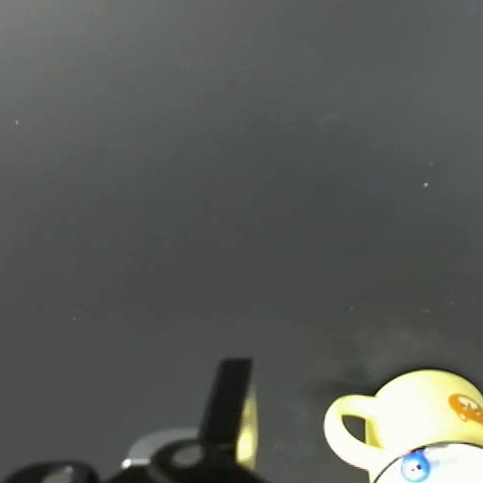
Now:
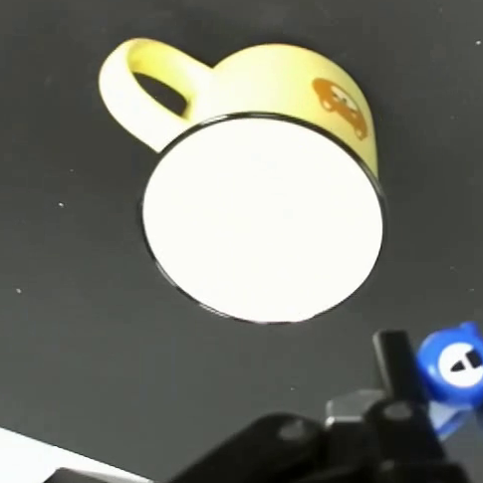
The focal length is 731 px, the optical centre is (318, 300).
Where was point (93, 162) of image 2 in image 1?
[308, 457]
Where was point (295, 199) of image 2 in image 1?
[461, 480]
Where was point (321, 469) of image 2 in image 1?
on the gripper
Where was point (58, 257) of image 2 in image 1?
out of view
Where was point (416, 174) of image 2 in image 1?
out of view
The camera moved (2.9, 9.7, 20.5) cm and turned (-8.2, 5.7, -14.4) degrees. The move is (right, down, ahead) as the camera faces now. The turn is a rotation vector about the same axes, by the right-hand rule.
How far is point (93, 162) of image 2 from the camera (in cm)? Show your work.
Same point in image 1: (308, 457)
Lens distortion: small
With the camera's turn undone = (308, 457) rotated by (8.2, -5.7, 14.4) degrees = (211, 336)
Shift in y = 336 - 162 = 174 px
Pixels from centre = 336 - 300 = 36 px
Depth = (focal length × move down - pixels from centre × move ahead) / shift = (731 × 9.7 - 36 × 20.5) / 174 = (7090.7 - 738) / 174 = 6352.7 / 174 = 36.5 cm
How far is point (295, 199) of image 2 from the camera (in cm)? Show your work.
Same point in image 1: (461, 480)
Lens distortion: small
With the camera's turn undone = (461, 480) rotated by (8.2, -5.7, 14.4) degrees = (350, 391)
Shift in y = 391 - 199 = 192 px
Pixels from centre = 391 - 300 = 91 px
Depth = (focal length × move down - pixels from centre × move ahead) / shift = (731 × 9.7 - 91 × 20.5) / 192 = (7090.7 - 1865.5) / 192 = 5225.2 / 192 = 27.2 cm
